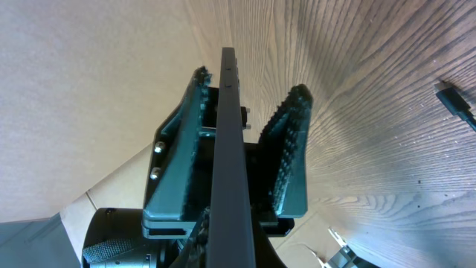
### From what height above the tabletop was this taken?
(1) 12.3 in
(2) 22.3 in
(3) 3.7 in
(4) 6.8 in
4

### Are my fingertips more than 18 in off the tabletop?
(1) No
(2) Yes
1

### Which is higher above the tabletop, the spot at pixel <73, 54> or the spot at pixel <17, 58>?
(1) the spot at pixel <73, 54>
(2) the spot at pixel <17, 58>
2

